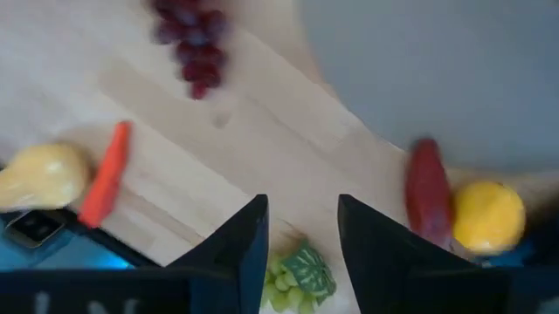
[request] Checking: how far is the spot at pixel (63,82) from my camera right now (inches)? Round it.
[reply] That's 12 inches.
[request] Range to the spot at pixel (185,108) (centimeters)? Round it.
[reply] Looks like 28 centimeters.
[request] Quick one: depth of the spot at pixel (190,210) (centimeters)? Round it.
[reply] That's 34 centimeters.
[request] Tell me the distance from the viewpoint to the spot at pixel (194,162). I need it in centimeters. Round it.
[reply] Looks like 31 centimeters.
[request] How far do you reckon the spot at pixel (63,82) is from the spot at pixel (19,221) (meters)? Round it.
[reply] That's roughly 0.19 meters.
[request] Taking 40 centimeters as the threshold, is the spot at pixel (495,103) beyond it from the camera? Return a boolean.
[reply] False
